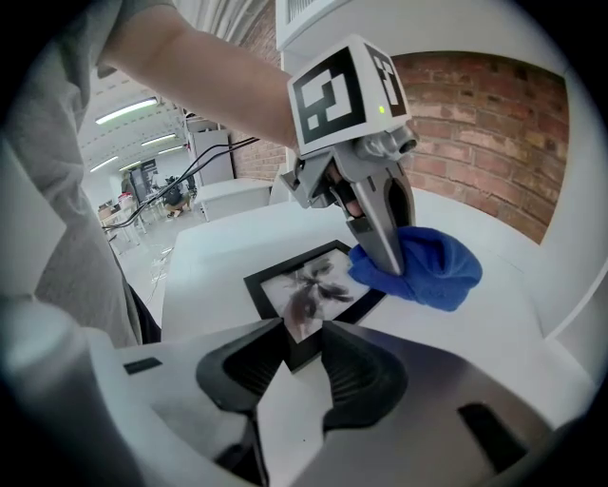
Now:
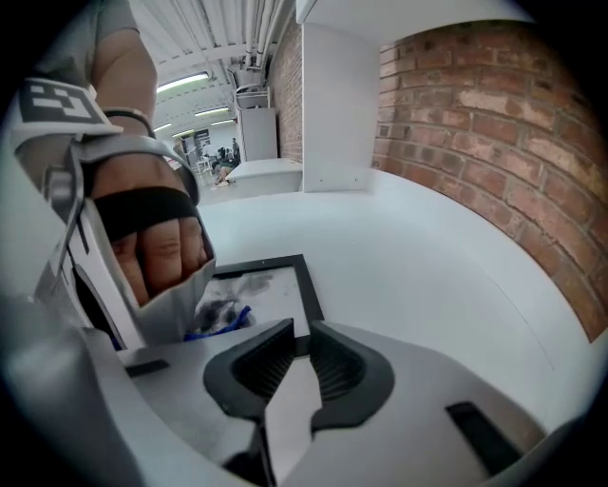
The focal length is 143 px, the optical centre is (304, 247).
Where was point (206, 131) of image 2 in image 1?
[153, 162]
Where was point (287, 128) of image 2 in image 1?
[242, 149]
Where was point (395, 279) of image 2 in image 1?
hidden
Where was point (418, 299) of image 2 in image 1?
hidden
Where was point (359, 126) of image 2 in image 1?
hidden
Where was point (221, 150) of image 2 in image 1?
[171, 180]
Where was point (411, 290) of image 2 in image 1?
hidden
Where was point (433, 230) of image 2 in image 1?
hidden
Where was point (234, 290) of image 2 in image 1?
[304, 275]
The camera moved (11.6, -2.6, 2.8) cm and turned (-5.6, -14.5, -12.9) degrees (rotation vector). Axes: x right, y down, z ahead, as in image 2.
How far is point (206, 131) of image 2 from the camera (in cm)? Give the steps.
Match in image 1: (153, 162)
Lens distortion: too large to triangulate
Depth ≈ 233.3 cm
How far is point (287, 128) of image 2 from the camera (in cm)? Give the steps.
Match in image 1: (242, 149)
Lens distortion: too large to triangulate
Depth ≈ 142.4 cm
